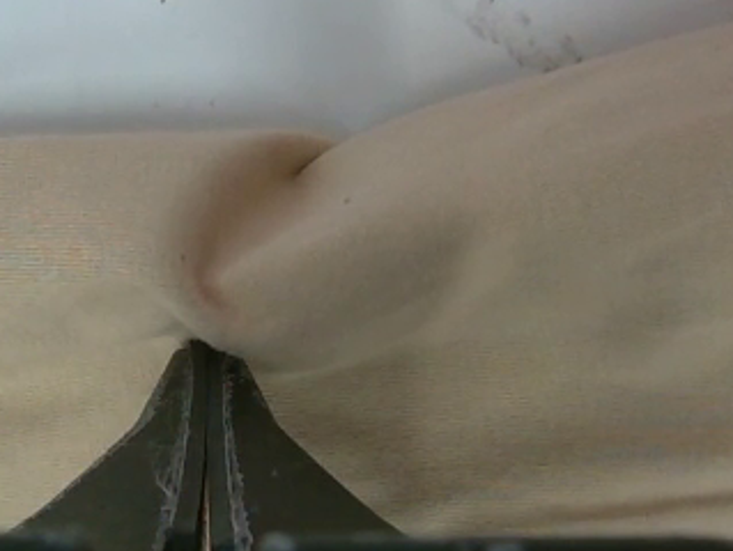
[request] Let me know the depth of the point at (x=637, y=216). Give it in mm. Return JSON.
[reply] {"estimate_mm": 131}
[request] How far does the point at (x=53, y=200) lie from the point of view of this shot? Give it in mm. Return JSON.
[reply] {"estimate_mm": 131}
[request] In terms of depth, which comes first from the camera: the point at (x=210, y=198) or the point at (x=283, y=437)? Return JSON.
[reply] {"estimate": "point at (x=283, y=437)"}
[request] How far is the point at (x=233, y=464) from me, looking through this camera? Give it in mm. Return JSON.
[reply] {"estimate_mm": 96}
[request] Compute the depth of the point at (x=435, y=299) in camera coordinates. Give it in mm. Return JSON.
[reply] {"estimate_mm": 137}
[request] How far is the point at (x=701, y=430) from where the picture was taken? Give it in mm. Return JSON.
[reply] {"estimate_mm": 146}
